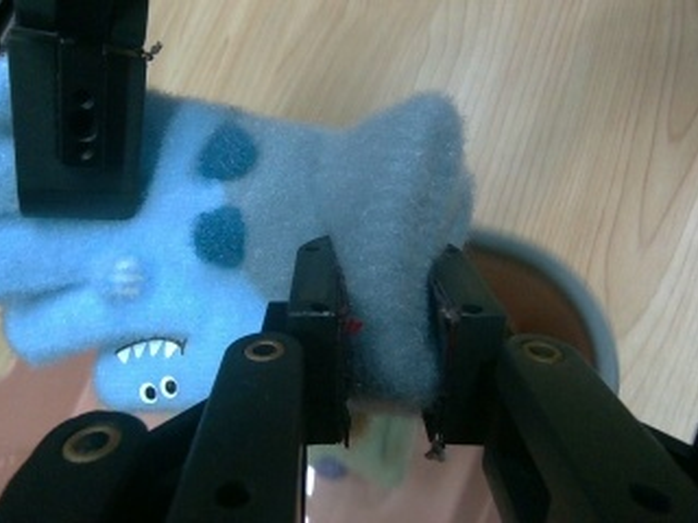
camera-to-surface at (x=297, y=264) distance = 8.7cm
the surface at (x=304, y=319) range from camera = 7.2cm
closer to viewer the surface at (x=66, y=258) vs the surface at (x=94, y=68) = The surface at (x=94, y=68)
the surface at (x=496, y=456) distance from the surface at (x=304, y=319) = 3.7cm
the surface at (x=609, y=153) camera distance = 21.6cm
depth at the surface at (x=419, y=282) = 8.6cm
